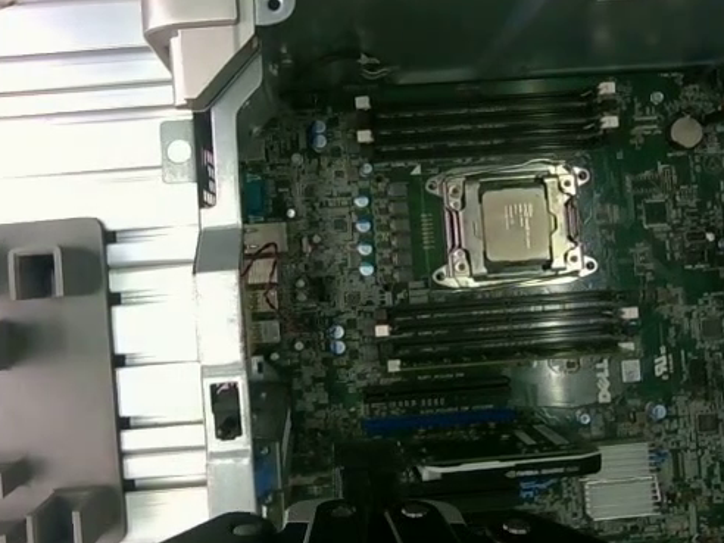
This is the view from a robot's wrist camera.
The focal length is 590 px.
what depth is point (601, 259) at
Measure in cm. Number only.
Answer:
36.9
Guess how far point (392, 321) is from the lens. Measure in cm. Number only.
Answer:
35.5
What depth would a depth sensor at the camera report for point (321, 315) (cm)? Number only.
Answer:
35.6
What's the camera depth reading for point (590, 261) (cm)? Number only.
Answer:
36.7
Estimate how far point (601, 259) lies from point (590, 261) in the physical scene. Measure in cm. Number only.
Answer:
0.7
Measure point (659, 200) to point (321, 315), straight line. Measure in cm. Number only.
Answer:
22.4
